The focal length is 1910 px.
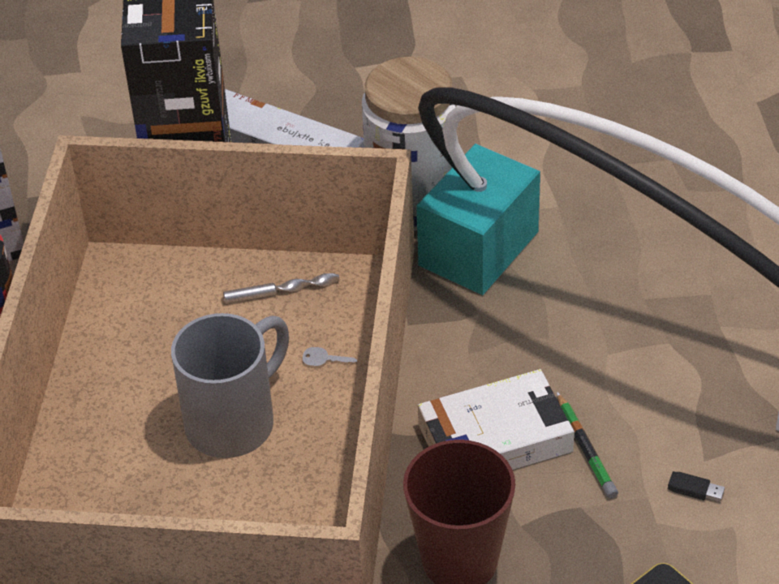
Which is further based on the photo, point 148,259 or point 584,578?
point 148,259

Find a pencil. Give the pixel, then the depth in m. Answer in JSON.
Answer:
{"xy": [588, 450], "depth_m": 1.506}

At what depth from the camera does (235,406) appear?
1.478 metres

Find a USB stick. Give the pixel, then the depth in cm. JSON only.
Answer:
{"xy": [695, 487], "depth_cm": 147.8}

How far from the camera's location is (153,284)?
1656mm

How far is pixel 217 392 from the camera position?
1462 mm

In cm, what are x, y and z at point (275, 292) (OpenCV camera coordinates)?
(-9.8, 0.0, 163.5)

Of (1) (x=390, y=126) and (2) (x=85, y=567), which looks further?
(1) (x=390, y=126)

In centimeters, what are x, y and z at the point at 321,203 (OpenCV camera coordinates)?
(-5.8, -7.5, 163.2)

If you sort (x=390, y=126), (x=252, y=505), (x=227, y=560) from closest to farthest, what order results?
(x=227, y=560) < (x=252, y=505) < (x=390, y=126)

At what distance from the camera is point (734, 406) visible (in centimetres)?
154.3

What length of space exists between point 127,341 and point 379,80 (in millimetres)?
307

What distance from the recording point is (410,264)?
1640 mm

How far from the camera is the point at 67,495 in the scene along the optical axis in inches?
59.07

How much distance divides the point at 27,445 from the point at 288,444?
20.9 centimetres

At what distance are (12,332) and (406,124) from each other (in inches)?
14.69

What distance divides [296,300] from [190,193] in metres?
0.130

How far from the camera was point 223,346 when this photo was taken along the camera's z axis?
1.528m

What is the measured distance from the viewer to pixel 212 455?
4.991ft
